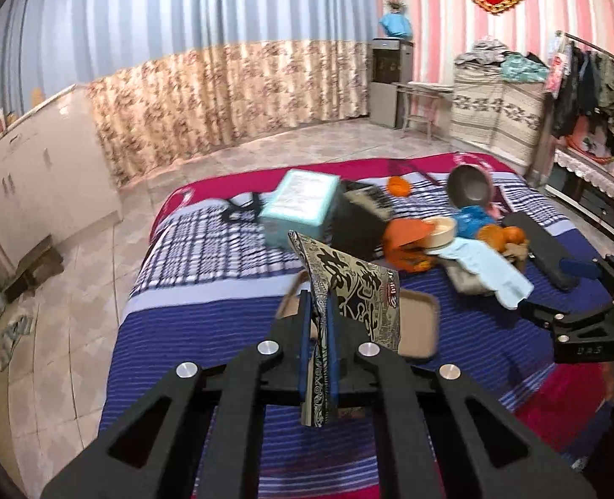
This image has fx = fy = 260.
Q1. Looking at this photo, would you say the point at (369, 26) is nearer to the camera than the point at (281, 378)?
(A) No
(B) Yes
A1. A

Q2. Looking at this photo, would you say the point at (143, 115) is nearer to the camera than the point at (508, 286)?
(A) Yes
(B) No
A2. B

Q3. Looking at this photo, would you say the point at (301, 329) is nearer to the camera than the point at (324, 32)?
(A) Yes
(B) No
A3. A

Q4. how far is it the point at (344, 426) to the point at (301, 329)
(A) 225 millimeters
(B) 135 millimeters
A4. B

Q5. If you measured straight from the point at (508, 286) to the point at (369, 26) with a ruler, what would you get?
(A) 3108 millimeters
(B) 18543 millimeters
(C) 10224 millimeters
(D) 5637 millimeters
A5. A

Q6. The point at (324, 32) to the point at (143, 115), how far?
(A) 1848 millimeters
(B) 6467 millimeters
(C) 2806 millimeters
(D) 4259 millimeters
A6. A

